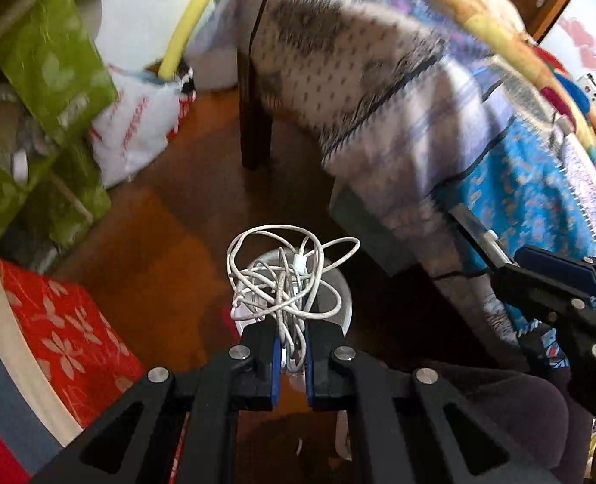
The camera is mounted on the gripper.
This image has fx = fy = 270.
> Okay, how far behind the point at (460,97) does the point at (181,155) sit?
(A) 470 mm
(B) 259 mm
A
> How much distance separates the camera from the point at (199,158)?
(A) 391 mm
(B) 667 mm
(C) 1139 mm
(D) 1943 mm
B
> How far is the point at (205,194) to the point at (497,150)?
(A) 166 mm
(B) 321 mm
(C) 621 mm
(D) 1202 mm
C
